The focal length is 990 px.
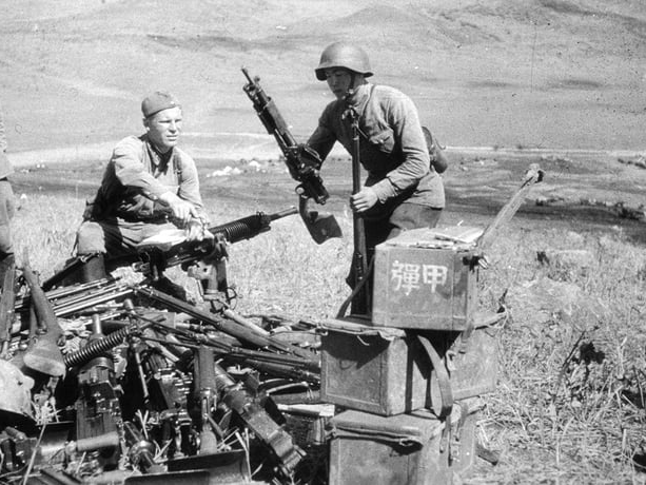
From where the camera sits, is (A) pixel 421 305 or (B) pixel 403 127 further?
(B) pixel 403 127

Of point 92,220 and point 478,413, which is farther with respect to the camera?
point 92,220

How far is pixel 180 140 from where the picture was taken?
2063 centimetres

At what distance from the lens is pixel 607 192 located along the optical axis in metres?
15.1

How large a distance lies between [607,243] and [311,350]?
18.9 ft

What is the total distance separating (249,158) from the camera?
61.9 ft

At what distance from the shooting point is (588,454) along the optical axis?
519 centimetres

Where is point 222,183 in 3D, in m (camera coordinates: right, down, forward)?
(-1.69, -0.99, 16.66)

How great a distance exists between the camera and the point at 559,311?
24.0 feet

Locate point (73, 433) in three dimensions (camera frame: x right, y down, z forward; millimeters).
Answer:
(-1305, 1000, 5148)

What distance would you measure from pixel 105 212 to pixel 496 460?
140 inches

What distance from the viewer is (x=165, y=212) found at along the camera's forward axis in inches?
287

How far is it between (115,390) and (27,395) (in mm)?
448

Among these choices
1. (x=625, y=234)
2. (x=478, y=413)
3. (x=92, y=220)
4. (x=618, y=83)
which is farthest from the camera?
(x=618, y=83)

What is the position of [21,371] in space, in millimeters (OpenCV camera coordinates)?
(-1585, 679, 5175)

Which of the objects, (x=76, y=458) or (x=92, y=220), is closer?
(x=76, y=458)

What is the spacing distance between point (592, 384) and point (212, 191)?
1084cm

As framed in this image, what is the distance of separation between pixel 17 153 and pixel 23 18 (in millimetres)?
5652

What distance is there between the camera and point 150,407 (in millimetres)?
5455

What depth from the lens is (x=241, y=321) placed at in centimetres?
629

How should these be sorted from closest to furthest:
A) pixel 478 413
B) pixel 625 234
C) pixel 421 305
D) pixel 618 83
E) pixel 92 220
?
1. pixel 421 305
2. pixel 478 413
3. pixel 92 220
4. pixel 625 234
5. pixel 618 83

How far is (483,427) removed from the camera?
5.51m

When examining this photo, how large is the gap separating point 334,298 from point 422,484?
12.2 ft
